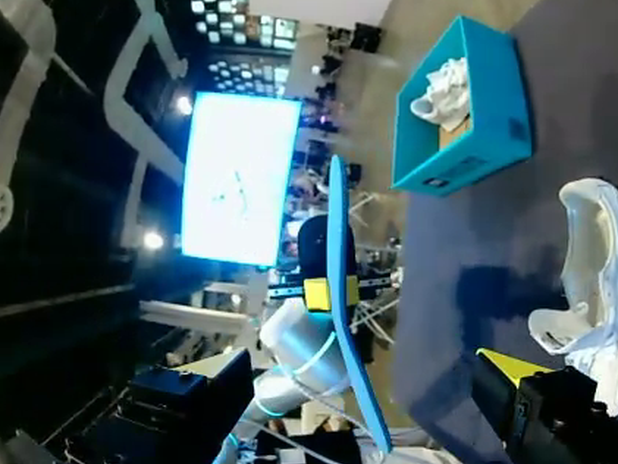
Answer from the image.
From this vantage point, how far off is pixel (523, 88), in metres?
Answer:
Roughly 0.449 m from the viewpoint.
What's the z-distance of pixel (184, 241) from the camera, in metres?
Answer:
I'd say 1.897 m.
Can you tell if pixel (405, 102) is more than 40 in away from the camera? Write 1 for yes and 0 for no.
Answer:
0
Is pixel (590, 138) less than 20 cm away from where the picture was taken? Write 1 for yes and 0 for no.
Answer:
0
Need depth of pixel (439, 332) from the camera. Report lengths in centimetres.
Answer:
It's roughly 69.6 cm from the lens.
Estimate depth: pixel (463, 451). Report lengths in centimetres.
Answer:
Maybe 48.2 cm.
